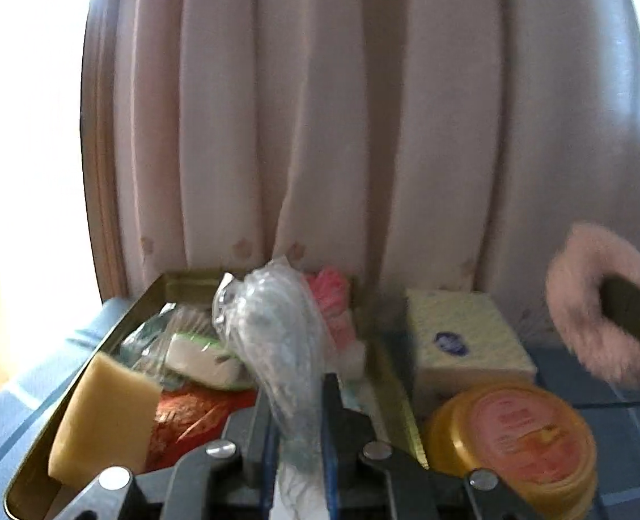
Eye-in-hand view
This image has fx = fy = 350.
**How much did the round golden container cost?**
The photo doesn't show a price, so I can't tell what it cost.

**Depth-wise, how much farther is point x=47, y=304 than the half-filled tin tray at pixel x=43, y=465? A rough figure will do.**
59 cm

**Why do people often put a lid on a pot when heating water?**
A lid traps heat and steam, so the water boils sooner.

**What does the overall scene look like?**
A black gripper reaches toward a metallic tray holding a yellow block, crumpled clear plastic and other small items. A round golden container and a pale yellow box sit to the right on a blue surface, with a fuzzy pink ring-shaped object at the edge. A pale pinkish curtain hangs behind everything.

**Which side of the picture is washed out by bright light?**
The left side

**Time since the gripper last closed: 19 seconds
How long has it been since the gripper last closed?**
It has been 19 seconds since the gripper last closed.

